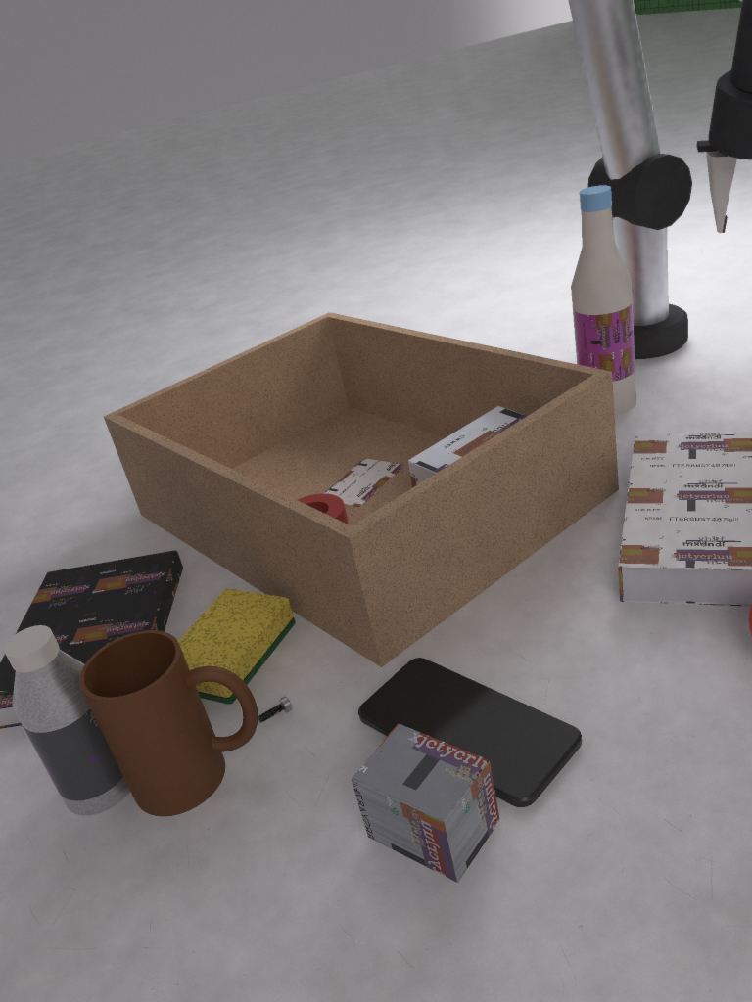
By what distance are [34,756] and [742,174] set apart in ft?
5.231

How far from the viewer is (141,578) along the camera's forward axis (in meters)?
0.808

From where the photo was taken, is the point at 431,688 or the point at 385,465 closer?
the point at 431,688

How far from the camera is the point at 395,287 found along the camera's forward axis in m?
1.476

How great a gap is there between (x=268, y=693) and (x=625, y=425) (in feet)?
1.579

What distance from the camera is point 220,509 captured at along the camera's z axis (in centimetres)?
77.2

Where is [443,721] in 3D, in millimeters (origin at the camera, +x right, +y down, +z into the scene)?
(46, 151, 602)

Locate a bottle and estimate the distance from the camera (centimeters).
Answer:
(63, 723), 56.1 centimeters

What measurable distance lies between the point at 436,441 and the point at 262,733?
0.429 meters

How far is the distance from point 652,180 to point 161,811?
0.794 m

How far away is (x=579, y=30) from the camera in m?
0.895

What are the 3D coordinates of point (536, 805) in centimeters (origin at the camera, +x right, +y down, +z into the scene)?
(9.8, 18.6, 53.9)

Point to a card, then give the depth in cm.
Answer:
(363, 480), 92.1 cm

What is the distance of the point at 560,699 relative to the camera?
61.1 cm

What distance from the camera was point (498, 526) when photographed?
2.359ft

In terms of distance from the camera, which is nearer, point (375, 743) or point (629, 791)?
point (629, 791)

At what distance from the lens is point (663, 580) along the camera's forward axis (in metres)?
0.667

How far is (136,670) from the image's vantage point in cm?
60.1

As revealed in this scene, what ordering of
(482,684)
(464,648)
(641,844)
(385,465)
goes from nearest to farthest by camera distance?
1. (641,844)
2. (482,684)
3. (464,648)
4. (385,465)
